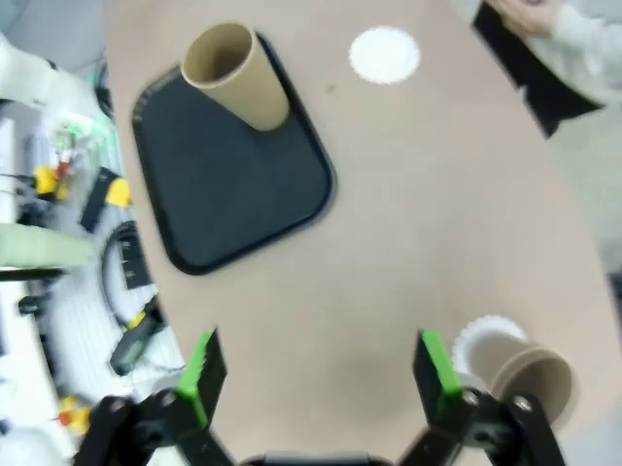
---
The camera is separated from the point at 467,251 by 0.40m.
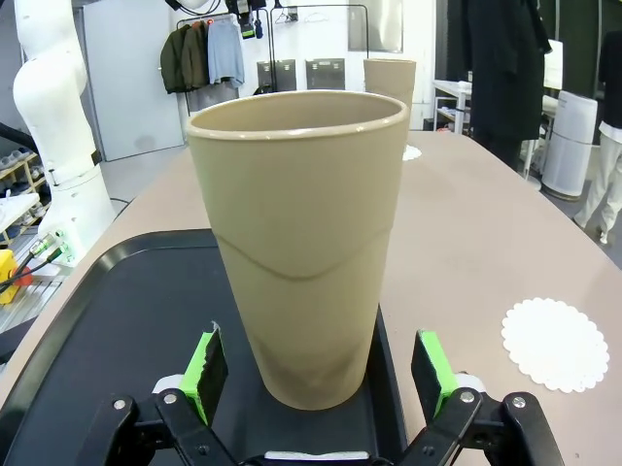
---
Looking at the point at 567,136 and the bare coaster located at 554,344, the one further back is the point at 567,136.
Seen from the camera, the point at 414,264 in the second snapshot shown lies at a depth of 0.31m.
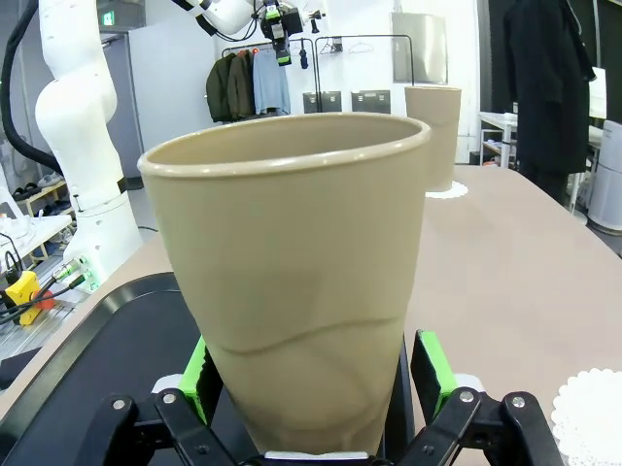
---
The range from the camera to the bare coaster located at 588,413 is 0.15m.
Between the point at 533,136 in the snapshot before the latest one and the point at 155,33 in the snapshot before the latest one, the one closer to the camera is the point at 533,136 in the snapshot before the latest one.
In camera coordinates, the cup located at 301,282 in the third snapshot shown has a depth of 0.07m.
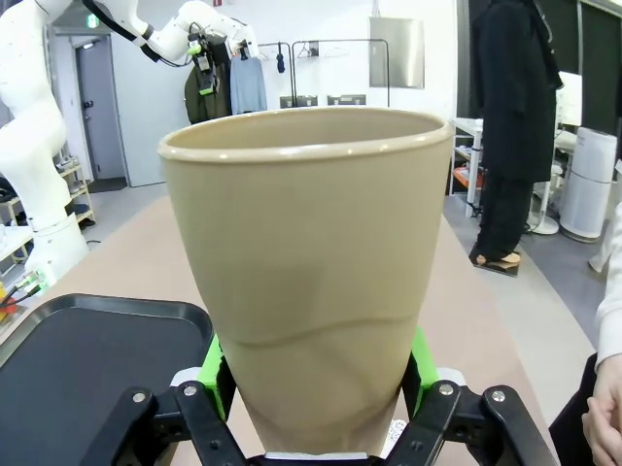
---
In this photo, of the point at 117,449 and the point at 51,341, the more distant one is the point at 51,341.
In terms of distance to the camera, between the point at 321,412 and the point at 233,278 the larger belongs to the point at 321,412.
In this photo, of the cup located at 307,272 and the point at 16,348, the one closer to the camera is the cup located at 307,272.
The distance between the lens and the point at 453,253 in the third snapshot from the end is 0.32m.
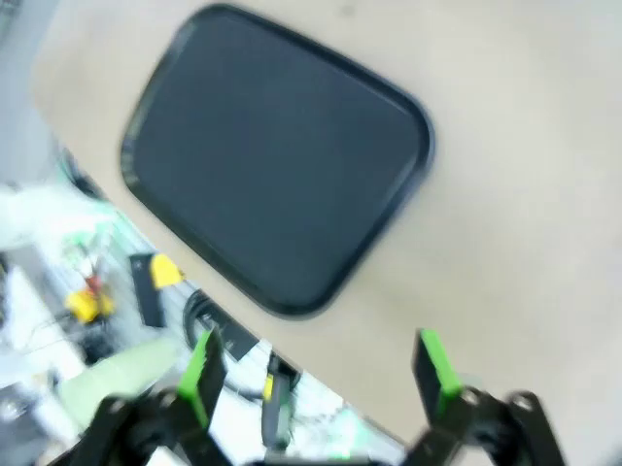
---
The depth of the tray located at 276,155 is 0.35m.
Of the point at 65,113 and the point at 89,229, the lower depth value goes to the point at 65,113.
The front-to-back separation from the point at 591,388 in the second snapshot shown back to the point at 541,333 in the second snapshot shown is 0.05m.
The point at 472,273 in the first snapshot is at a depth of 0.40m.
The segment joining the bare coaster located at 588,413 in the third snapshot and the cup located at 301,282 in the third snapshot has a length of 0.22m.
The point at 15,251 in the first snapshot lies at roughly 0.49m from the camera.
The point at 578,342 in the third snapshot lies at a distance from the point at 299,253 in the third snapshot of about 0.26m.
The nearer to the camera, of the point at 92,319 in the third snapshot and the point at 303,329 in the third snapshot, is the point at 303,329 in the third snapshot.
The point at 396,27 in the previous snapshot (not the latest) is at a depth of 3.28m.
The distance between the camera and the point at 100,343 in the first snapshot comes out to 0.68m.
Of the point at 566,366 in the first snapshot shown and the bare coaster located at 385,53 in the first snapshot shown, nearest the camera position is the point at 566,366 in the first snapshot shown.
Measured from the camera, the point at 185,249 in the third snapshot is 0.07m away.
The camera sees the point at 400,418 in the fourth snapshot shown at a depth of 0.24m.
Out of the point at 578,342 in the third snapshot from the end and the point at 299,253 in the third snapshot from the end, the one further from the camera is the point at 578,342 in the third snapshot from the end.
